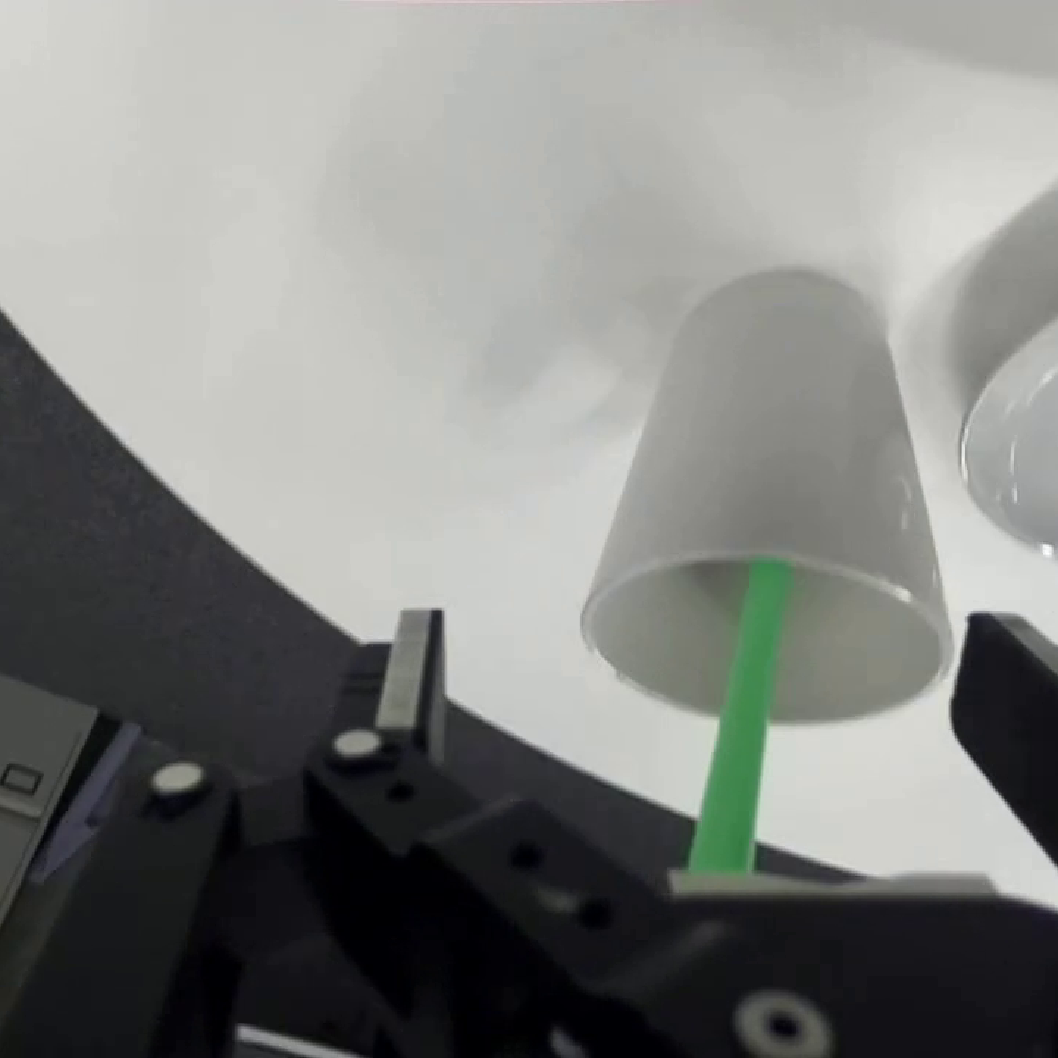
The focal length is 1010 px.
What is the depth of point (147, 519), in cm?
198.8
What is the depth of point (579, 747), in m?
0.597
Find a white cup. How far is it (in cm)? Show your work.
Pixel: (772, 475)
Opposite edges: (609, 537), (918, 472)
Size in pixels = √((918 − 609)² + (537 − 472)²) = 316 px
Physical size ≈ 7.7 cm
Distance from the camera = focal length × physical size ÷ size in pixels = 1010 × 7.7 ÷ 316 = 24.6 cm
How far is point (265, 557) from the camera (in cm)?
48.4
